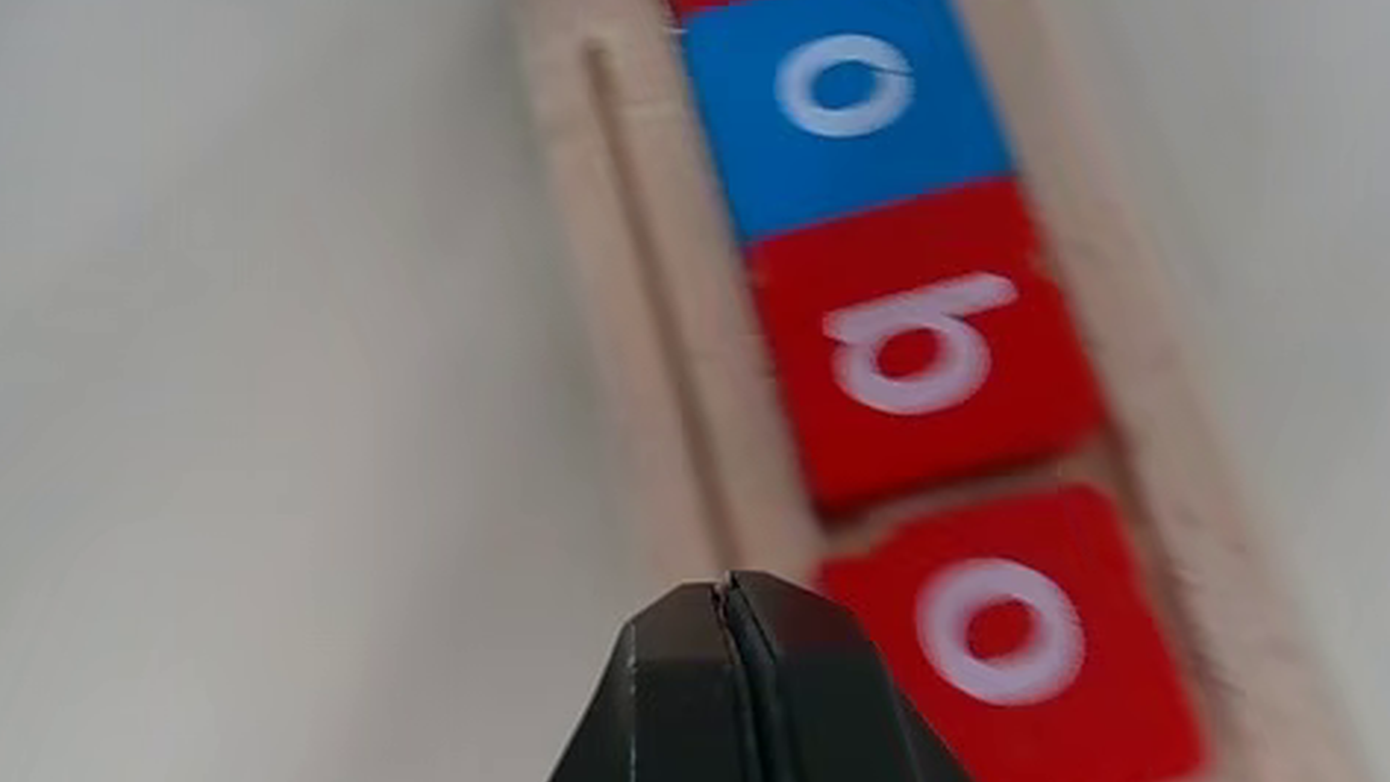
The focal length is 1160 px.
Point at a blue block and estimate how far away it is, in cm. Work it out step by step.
Pixel: (841, 98)
Opposite edges: (708, 130), (974, 59)
Size in the image = √((974 − 708)² + (130 − 59)²) = 275 px
Real size ≈ 2.9 cm
Depth = focal length × real size / size in the image = 1160 × 2.9 / 275 = 12.2 cm
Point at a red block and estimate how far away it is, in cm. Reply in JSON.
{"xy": [1006, 610], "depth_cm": 10.7}
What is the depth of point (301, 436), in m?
0.149
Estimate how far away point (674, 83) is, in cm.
13.4
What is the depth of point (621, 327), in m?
0.129
